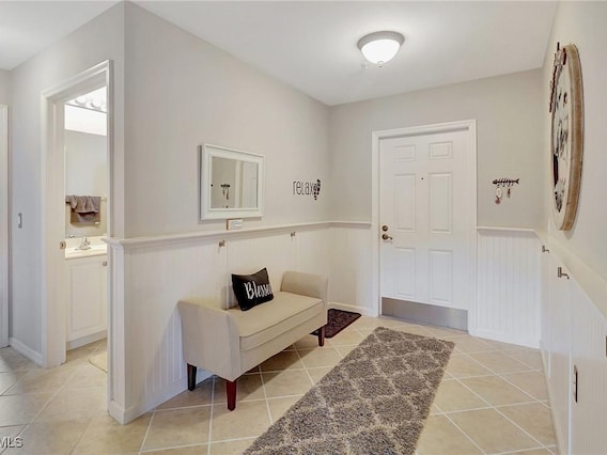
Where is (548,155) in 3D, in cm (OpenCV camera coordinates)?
(179, -53, 252)

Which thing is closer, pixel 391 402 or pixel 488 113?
pixel 391 402

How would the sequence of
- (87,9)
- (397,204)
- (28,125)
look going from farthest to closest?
1. (397,204)
2. (28,125)
3. (87,9)

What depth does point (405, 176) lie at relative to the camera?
376 cm

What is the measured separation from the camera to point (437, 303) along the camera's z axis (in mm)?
3628

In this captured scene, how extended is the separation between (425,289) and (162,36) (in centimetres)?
333

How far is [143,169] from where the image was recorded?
2003mm

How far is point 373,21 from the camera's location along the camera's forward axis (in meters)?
2.22

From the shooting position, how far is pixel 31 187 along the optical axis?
8.65 feet

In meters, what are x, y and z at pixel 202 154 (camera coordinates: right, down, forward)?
(-0.73, -0.53, 2.38)

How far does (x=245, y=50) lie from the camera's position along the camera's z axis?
260cm

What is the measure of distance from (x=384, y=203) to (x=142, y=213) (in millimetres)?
2688

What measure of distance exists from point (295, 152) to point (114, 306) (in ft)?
7.51

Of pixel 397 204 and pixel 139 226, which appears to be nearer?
pixel 139 226

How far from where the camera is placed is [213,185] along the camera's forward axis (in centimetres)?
249

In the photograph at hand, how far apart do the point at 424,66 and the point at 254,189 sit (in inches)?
72.3

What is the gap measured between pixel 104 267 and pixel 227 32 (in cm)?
232

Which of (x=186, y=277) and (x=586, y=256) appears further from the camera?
(x=186, y=277)

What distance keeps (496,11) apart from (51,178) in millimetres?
3334

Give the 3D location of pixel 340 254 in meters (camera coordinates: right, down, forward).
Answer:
(0.45, 0.34, 4.15)

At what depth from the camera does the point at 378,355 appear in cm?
285

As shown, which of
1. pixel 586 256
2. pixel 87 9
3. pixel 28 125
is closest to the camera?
pixel 586 256

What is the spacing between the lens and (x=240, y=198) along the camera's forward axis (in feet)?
9.15
